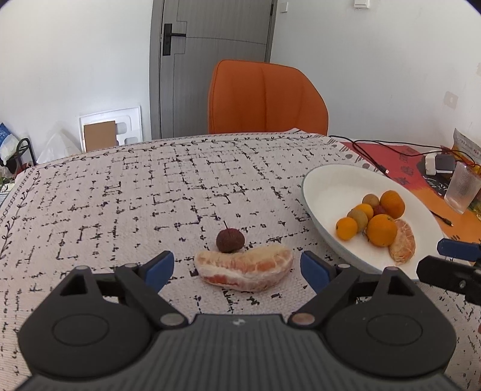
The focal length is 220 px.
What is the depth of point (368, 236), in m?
0.224
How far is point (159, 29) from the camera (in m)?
1.081
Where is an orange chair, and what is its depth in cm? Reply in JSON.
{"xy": [266, 98], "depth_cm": 73.1}
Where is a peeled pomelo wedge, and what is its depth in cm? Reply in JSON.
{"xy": [244, 271], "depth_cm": 17.2}
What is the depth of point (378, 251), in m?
0.217
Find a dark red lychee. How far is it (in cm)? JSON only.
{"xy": [230, 240], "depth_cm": 19.9}
